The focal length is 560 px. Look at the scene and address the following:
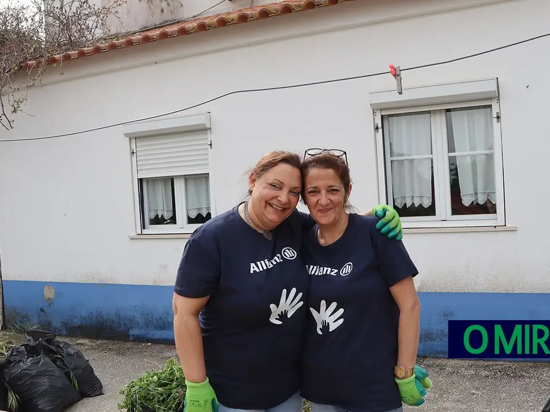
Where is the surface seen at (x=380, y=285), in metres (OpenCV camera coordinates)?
(0.41, 0.31, 2.19)

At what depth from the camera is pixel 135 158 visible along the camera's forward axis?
6.60 meters

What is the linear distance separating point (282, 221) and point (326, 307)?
41 centimetres

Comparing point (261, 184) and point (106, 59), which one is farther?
point (106, 59)

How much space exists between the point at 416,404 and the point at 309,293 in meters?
0.66

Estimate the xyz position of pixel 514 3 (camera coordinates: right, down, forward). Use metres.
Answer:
(2.08, -1.75, 4.80)

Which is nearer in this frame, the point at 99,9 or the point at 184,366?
the point at 184,366

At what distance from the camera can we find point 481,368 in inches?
192

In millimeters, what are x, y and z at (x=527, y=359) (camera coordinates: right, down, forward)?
(2256, 1377, 4951)

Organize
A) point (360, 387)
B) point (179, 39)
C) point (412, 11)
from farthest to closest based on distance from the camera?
point (179, 39), point (412, 11), point (360, 387)

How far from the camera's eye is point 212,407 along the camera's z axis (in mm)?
2269

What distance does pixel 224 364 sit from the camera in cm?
229

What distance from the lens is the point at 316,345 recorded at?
2259 mm

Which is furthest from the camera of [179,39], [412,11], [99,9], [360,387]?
[99,9]

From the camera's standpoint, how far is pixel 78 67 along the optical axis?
22.2 ft

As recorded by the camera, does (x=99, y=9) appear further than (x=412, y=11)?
Yes

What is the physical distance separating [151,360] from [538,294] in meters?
3.80

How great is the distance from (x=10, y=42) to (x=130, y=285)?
3636 mm

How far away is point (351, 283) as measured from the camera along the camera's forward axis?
7.11 ft

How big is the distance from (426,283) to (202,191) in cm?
268

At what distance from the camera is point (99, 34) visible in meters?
9.19

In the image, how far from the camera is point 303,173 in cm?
229

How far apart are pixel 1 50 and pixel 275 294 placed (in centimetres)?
664
